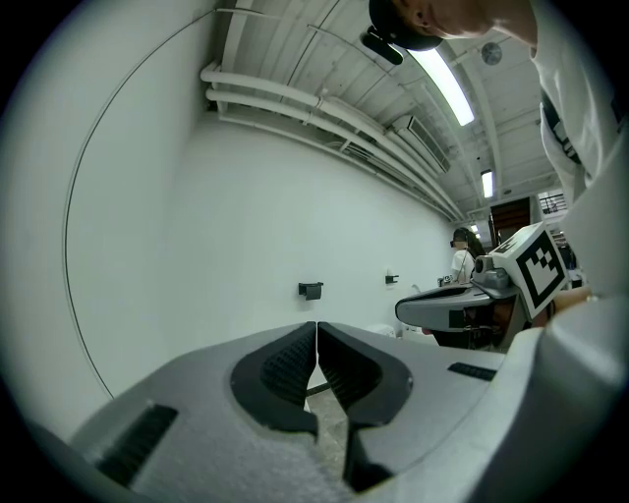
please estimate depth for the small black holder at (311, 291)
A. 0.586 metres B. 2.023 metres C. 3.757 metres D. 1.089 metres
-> D.
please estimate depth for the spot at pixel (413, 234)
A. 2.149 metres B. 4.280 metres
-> A.
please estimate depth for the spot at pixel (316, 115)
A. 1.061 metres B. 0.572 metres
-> A.
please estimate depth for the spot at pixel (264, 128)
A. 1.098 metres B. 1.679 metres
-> A.
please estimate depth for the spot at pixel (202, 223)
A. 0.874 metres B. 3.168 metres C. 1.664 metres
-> A.
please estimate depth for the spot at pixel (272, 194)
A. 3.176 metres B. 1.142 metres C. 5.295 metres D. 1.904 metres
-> B.
